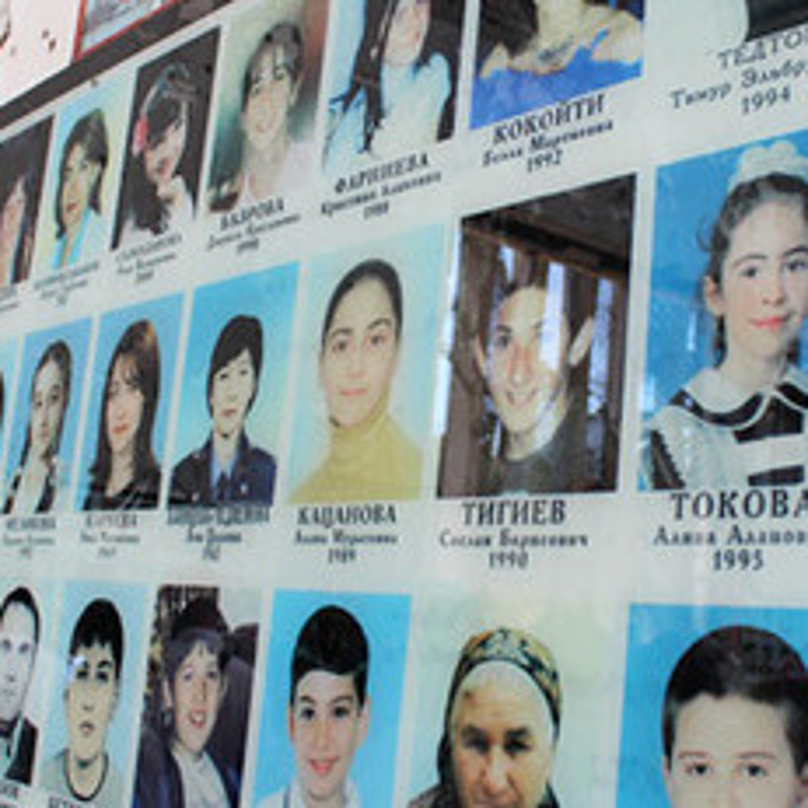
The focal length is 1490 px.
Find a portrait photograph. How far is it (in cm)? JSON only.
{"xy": [771, 313], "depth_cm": 61.4}
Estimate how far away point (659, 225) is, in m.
0.659
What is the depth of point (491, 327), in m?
0.721
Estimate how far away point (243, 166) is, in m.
0.905
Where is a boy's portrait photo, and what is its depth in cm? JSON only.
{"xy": [540, 348], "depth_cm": 69.5}
